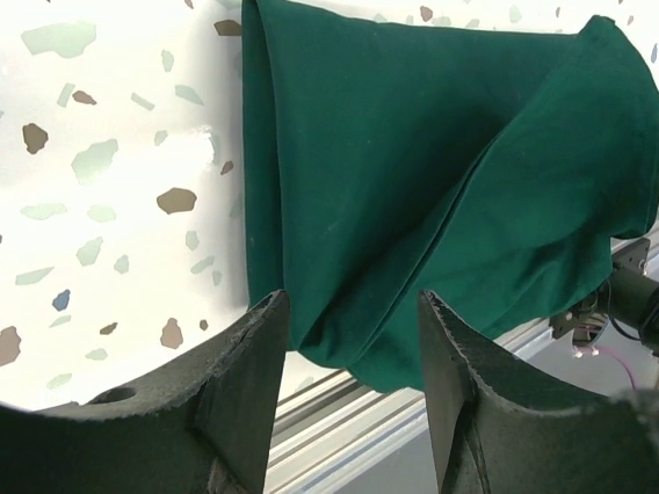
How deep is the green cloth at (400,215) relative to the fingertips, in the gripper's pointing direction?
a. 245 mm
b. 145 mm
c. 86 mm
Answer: c.
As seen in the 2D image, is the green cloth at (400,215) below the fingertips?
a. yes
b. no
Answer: b.
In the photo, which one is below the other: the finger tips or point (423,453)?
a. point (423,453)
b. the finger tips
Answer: a.
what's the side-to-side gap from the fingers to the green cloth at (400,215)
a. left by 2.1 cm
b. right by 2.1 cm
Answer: b.
